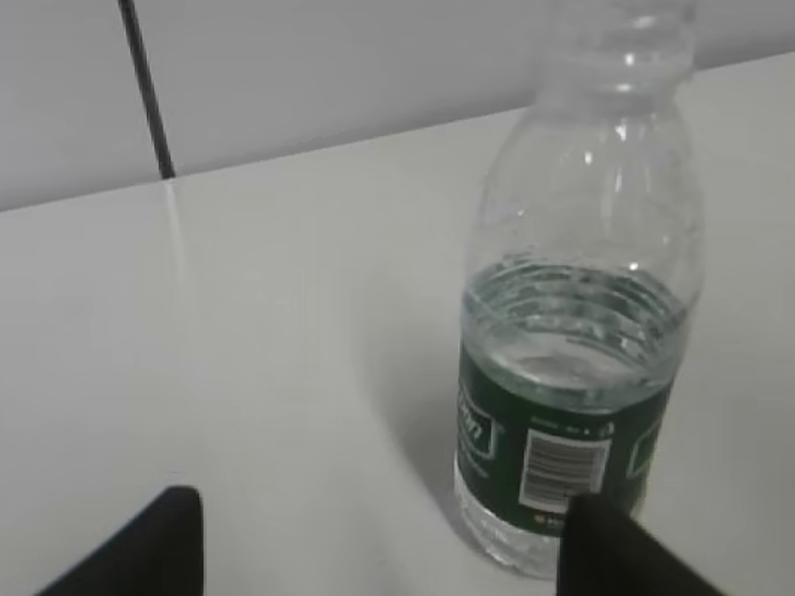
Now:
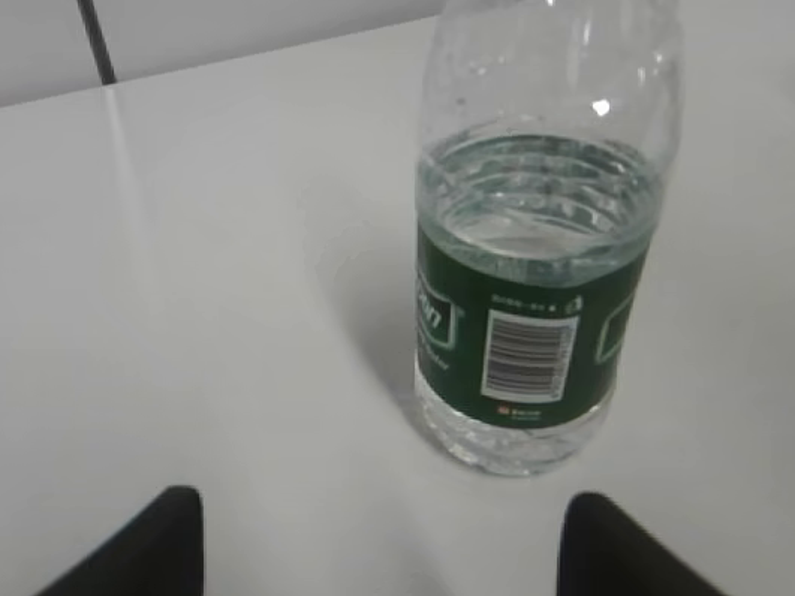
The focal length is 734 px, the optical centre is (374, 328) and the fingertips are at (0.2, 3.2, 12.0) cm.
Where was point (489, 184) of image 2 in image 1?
[526, 307]
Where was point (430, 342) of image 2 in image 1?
[470, 450]
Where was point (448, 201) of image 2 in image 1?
[488, 323]
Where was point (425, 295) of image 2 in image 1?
[467, 408]
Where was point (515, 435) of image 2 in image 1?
[549, 541]
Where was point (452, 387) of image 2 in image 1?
[491, 493]
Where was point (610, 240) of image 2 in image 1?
[638, 371]
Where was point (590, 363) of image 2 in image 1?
[622, 477]
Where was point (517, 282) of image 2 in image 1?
[554, 407]
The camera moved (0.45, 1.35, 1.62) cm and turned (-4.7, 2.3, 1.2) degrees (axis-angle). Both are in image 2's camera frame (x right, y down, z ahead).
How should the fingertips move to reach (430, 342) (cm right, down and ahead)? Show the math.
Same point in image 1: (470, 450)
Lens distortion: small
Without the rotation = (470, 450) rotated by (4.7, -2.3, -1.2) degrees = (441, 387)
Shift in y = 387 - 342 = 45 px
Pixels from centre = 387 - 328 = 59 px
Depth = (focal length * move down - pixels from centre * move ahead) / shift = (734 * 1.35 - 59 * 1.62) / 45 = (990.9 - 95.58) / 45 = 895.32 / 45 = 19.9 cm
Right of the camera = (x - centre x) * depth / focal length = (430 - 374) * 19.9 / 734 = 1.5 cm
Down from the camera = (y - centre y) * depth / focal length = (342 - 328) * 19.9 / 734 = 0.4 cm
Offset = (right, down, depth) - fingertips = (1.5, 0.4, 19.9) - (0.2, 3.2, 12.0) = (1.3, -2.8, 7.9) cm
Would closing now pinch that exact spot? no
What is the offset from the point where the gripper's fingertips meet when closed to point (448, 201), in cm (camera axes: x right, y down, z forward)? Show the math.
Same point in image 1: (488, 323)
Lens distortion: small
Without the rotation = (488, 323) rotated by (4.7, -2.3, -1.2) degrees = (458, 261)
Shift in y = 261 - 201 = 60 px
Pixels from centre = 261 - 328 = -67 px
Depth = (focal length * move down - pixels from centre * move ahead) / shift = (734 * 1.35 - (-67) * 1.62) / 60 = (990.9 - (-108.54)) / 60 = 1099.44 / 60 = 18.3 cm
Right of the camera = (x - centre x) * depth / focal length = (448 - 374) * 18.3 / 734 = 1.8 cm
Down from the camera = (y - centre y) * depth / focal length = (201 - 328) * 18.3 / 734 = -3.2 cm
Offset = (right, down, depth) - fingertips = (1.8, -3.2, 18.3) - (0.2, 3.2, 12.0) = (1.6, -6.4, 6.3) cm
Would closing now pinch that exact spot? no
